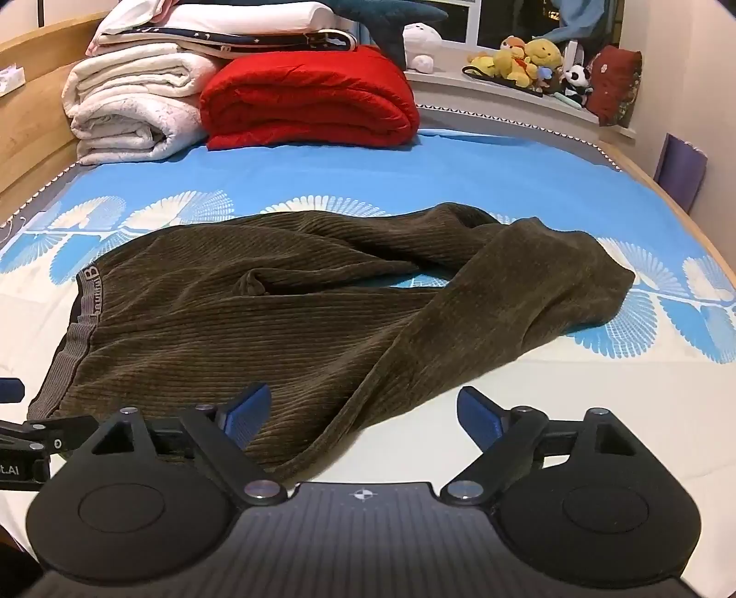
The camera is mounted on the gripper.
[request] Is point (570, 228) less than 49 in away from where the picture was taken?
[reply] yes
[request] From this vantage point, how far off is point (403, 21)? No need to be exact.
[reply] 28 in
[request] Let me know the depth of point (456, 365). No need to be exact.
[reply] 14 in
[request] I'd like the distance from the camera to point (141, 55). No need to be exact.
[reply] 25 in
